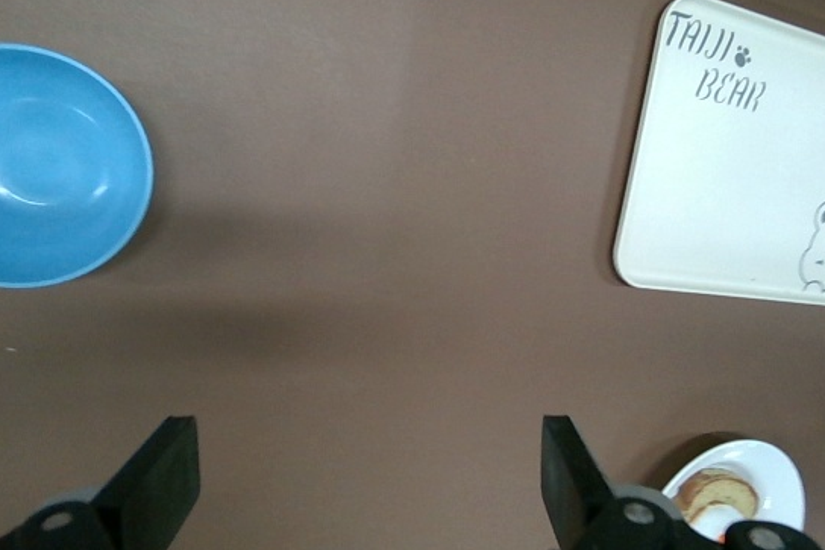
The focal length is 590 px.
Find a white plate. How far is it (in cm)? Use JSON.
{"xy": [759, 462], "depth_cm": 60.0}
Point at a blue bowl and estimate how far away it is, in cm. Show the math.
Location: (37, 167)
Opposite edges: (35, 47), (35, 285)
Size in pixels = 285 - 47 = 238 px
Physical size ≈ 13.4 cm
Depth = focal length * physical size / size in pixels = 590 * 13.4 / 238 = 33.2 cm
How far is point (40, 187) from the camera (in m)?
0.358
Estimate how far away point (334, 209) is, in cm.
43.4
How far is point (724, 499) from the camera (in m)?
0.590
